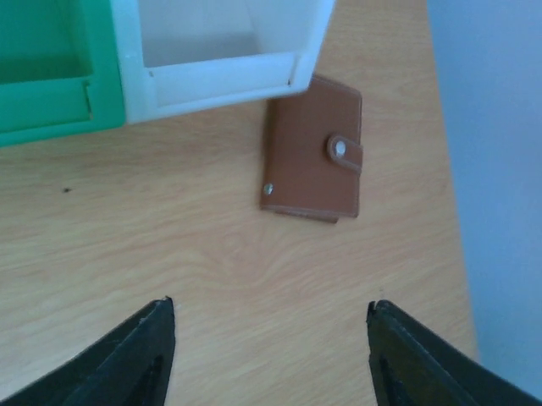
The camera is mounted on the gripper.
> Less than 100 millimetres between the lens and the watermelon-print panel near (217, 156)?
I can't answer that: there isn't a watermelon-print panel in the photo.
> Locate a white tray with one point.
(212, 71)
> Find the distance between pixel (186, 16) and the camera. Measure in mm. Tell me briefly.
Pixel (186, 16) sits 219 millimetres from the camera.
